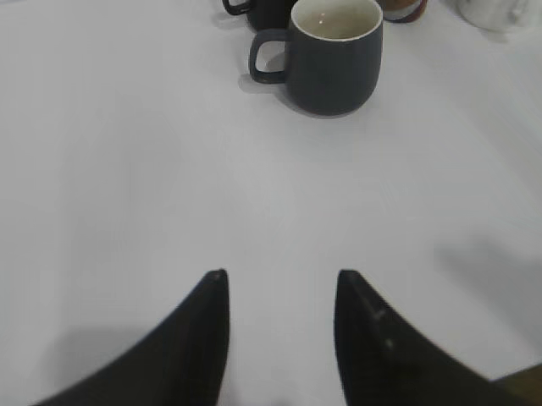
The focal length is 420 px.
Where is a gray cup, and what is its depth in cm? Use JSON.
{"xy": [332, 55], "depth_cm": 34.1}
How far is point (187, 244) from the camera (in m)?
0.316
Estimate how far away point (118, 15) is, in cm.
50.9
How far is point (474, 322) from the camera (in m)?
0.274
